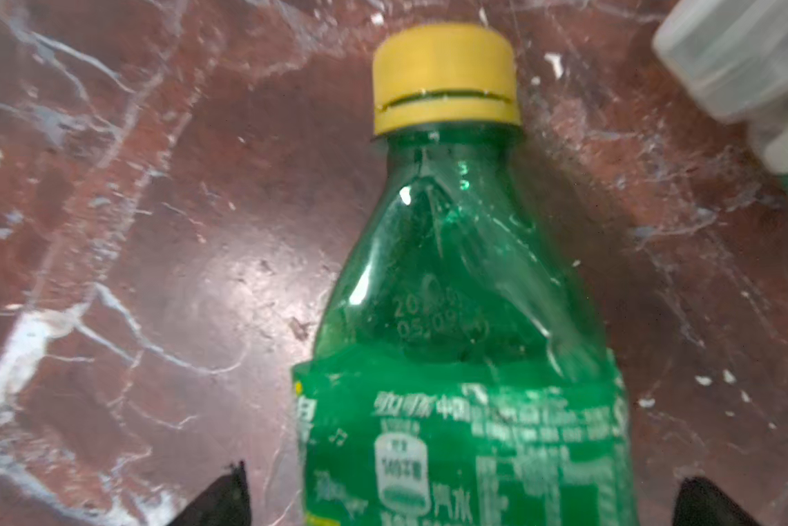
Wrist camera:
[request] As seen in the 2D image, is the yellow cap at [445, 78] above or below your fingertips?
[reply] The yellow cap at [445, 78] appears above the fingertips in the 2D image.
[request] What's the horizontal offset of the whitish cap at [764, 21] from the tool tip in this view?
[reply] Roughly 4.5 centimetres to the right for the whitish cap at [764, 21].
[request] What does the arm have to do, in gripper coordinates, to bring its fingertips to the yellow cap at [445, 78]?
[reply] In the end effector's own frame, reaching the yellow cap at [445, 78] takes a move of 0.1 centimetres to the left, 7.2 centimetres up and 2.8 centimetres forward.
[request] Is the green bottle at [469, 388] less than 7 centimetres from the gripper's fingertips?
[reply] Yes
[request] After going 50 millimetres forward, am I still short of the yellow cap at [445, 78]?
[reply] No
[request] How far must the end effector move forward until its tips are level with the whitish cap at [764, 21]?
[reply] 0.9 centimetres.
